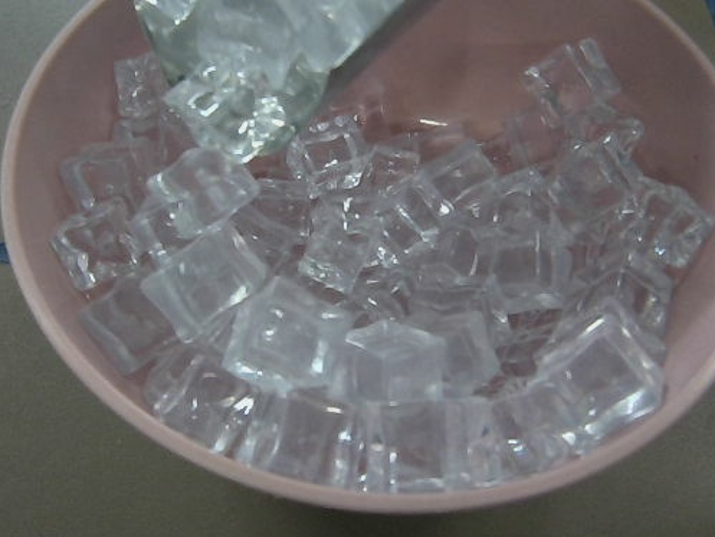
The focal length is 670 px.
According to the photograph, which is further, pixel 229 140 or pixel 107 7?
pixel 107 7

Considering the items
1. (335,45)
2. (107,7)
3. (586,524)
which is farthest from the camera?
(586,524)

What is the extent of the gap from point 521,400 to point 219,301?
0.278 ft

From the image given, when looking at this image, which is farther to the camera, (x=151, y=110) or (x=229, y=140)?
(x=151, y=110)

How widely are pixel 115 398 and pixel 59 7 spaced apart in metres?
0.281

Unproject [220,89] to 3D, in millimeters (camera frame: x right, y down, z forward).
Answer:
(-34, -45, 167)

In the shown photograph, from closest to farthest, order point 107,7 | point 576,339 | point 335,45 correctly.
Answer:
point 335,45 → point 576,339 → point 107,7

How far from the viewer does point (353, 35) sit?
15.3cm

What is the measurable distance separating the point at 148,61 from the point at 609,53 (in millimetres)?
155

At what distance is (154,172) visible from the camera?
21.1 cm

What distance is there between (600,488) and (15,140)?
214 mm

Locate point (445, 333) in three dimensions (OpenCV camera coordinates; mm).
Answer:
(26, 19, 197)

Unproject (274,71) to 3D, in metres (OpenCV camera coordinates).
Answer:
(-0.020, -0.048, 0.162)

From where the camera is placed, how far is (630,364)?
16.0 cm

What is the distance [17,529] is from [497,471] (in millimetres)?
159

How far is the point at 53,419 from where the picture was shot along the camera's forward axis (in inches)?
9.29

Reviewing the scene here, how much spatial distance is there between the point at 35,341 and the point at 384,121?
160 millimetres

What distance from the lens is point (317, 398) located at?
0.565 feet

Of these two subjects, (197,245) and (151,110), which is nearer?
(197,245)

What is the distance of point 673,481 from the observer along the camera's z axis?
236mm

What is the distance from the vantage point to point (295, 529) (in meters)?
0.222

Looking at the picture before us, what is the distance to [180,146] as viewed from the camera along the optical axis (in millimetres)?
219

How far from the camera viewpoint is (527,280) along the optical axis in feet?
0.698
